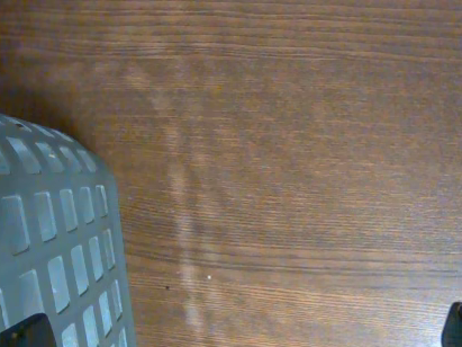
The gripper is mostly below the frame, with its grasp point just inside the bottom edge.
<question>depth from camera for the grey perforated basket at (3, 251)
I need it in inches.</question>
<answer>6.0</answer>
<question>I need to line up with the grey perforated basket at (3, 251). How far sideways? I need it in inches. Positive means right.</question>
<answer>-3.9</answer>
